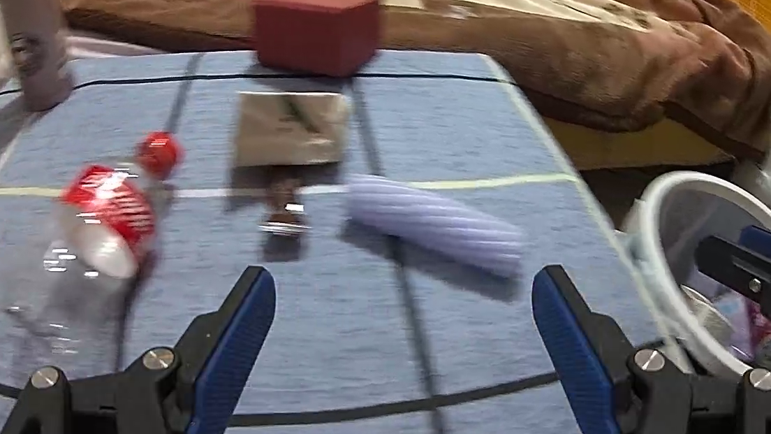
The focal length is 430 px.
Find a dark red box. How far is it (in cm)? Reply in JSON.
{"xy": [316, 31], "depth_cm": 36.2}
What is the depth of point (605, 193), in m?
1.120
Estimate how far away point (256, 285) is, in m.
0.102
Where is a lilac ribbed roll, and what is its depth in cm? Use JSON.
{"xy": [434, 221], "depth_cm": 24.7}
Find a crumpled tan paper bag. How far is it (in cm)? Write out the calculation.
Pixel: (290, 128)
Edge pixels: (290, 167), (292, 92)
Size in pixels = √((292 - 290)² + (167 - 92)²) = 75 px
True size ≈ 4.9 cm
Depth = focal length · true size / size in pixels = 430 · 4.9 / 75 = 28.1 cm
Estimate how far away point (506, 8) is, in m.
0.817
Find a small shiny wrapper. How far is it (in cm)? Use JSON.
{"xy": [282, 211], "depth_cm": 25.2}
